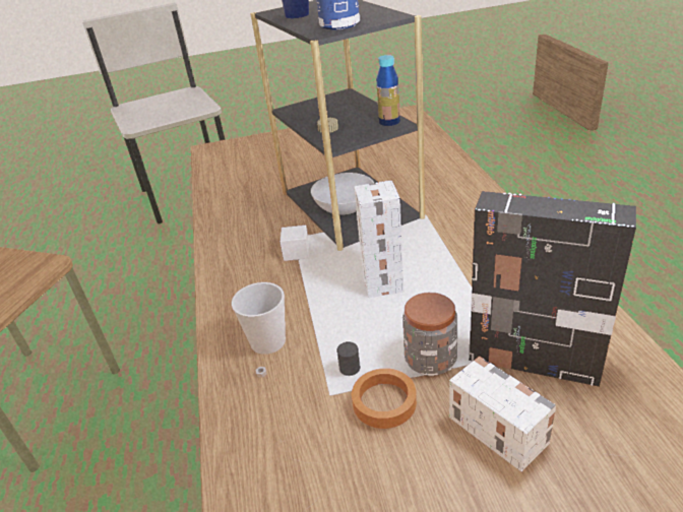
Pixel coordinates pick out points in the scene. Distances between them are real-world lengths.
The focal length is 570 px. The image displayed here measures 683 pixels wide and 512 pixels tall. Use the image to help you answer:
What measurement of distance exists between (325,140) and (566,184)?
186.2 cm

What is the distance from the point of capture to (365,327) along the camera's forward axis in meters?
1.04

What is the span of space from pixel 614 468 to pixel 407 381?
1.009 ft

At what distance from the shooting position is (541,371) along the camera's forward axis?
0.91m

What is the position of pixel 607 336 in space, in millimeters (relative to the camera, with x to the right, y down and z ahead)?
(382, 116, 822)

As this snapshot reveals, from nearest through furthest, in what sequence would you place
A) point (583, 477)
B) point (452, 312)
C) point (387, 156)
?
point (583, 477) → point (452, 312) → point (387, 156)

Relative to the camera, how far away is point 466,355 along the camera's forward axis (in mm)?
964

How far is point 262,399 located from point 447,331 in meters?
0.32

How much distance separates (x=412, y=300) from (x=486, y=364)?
0.512 ft

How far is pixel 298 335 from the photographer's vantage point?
3.436ft

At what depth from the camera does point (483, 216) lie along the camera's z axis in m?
0.79

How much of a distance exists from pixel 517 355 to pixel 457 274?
26.9 centimetres

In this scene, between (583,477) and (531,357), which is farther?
(531,357)

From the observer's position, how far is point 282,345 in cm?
102.6

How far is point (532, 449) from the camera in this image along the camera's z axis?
2.532 ft

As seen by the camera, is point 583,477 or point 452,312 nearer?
point 583,477

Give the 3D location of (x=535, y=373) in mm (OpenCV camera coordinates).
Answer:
(309, 187, 914)

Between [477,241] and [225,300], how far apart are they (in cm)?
55.8

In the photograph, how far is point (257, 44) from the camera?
1266 millimetres

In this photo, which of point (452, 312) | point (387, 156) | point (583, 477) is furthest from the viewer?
point (387, 156)

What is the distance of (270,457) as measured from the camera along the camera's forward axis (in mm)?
840

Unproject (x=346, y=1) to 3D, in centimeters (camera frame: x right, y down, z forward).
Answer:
(0.8, -45.2, 102.0)

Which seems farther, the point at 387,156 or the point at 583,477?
the point at 387,156
